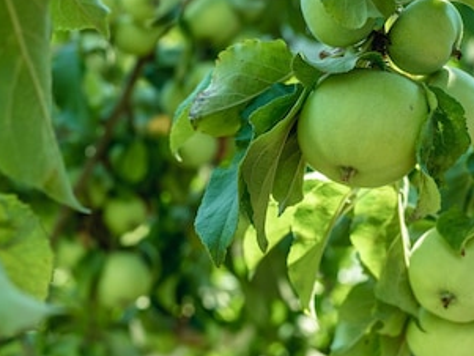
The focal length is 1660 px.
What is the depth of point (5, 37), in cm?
69.3
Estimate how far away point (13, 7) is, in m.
0.69
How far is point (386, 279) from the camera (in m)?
0.93
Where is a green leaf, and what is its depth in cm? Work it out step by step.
Pixel: (273, 167)
Edges: (260, 248), (298, 89)
Apparent span = √((298 - 260)² + (248 - 89)²) = 163 px
Physical span ≈ 8.0 cm
Distance from the camera = focal length × physical span / apparent span = 1660 × 8.0 / 163 = 81.5 cm
